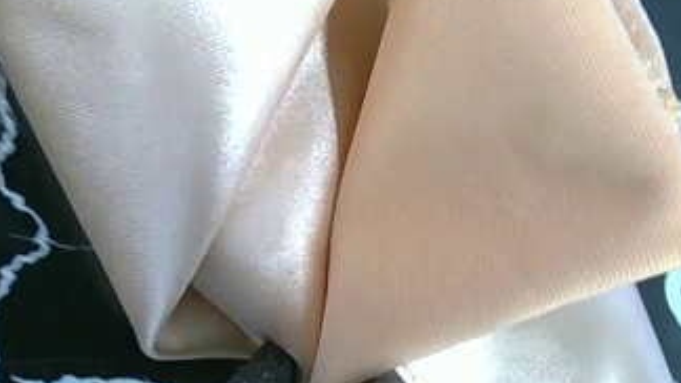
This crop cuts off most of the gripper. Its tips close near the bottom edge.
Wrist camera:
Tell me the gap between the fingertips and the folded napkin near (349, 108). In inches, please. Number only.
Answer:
1.9
